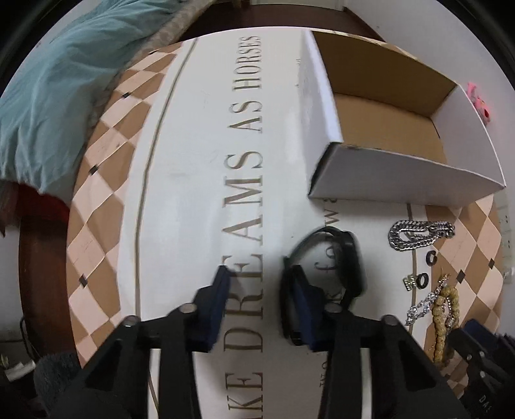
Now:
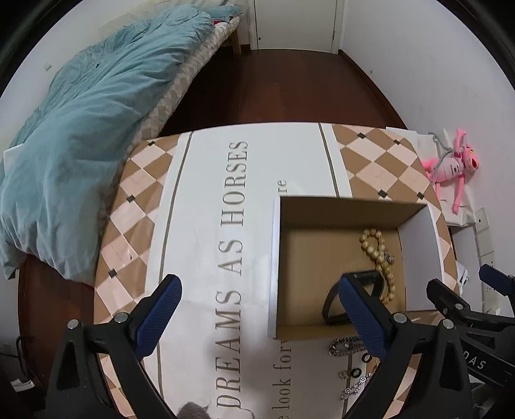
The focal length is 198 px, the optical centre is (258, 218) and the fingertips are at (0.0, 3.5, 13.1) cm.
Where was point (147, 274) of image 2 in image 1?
[134, 158]
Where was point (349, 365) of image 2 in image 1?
[413, 267]
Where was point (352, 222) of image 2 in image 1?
[387, 96]
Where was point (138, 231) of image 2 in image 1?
[130, 117]
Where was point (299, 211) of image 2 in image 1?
[336, 59]
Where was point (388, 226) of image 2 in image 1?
[421, 112]
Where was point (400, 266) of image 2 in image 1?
[442, 153]
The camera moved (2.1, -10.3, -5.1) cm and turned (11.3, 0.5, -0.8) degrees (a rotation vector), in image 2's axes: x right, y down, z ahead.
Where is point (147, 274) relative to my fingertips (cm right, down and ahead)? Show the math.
Same point in image 1: (134, 158)
Lens distortion: too large to triangulate
Depth ≈ 22.0 cm
Right of the camera ≈ -14.4 cm
Down from the camera ≈ 7.2 cm
From the fingertips = (right, down, depth) - fingertips = (-14.4, 7.2, 22.0) - (0.0, 3.5, 13.1) = (-14.4, 3.7, 8.9) cm
If I closed now, would that point be between the fingertips? no
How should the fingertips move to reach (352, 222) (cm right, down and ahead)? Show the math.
Same point in image 1: (387, 96)
Lens distortion: too large to triangulate
Depth ≈ 21.6 cm
Right of the camera ≈ 11.1 cm
Down from the camera ≈ 0.5 cm
From the fingertips = (right, down, depth) - fingertips = (11.1, 0.5, 21.6) - (0.0, 3.5, 13.1) = (11.1, -3.0, 8.5) cm
If I closed now, would that point be between the fingertips? no
